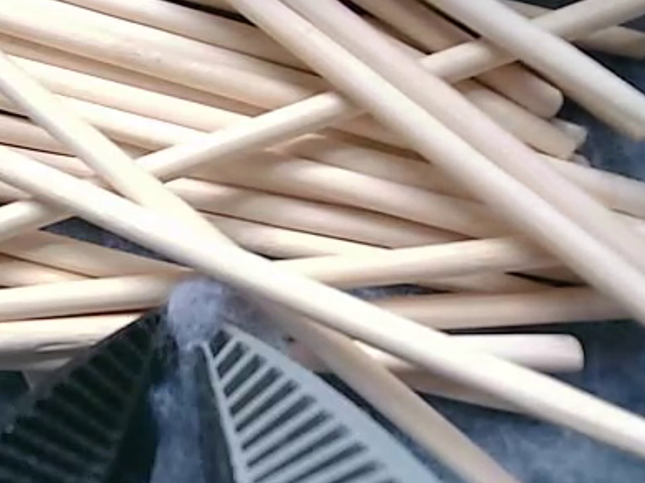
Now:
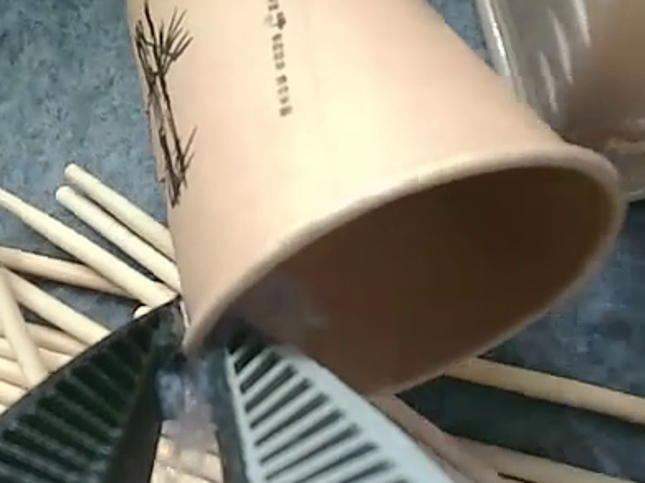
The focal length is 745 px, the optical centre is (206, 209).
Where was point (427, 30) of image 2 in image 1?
out of view
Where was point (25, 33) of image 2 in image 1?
out of view
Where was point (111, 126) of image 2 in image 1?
out of view
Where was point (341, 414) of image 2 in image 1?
on the gripper
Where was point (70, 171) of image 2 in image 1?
out of view
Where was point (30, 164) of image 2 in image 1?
out of view
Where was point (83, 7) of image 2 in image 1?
out of view
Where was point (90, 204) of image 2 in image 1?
out of view
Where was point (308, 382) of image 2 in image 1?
on the gripper
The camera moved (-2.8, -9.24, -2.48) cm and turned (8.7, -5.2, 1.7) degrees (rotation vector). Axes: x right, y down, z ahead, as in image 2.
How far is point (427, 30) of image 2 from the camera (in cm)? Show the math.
In image 1: out of view, so can't triangulate
Estimated depth ≈ 12.5 cm
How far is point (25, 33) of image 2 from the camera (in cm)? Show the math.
In image 1: out of view, so can't triangulate
Estimated depth ≈ 22.9 cm
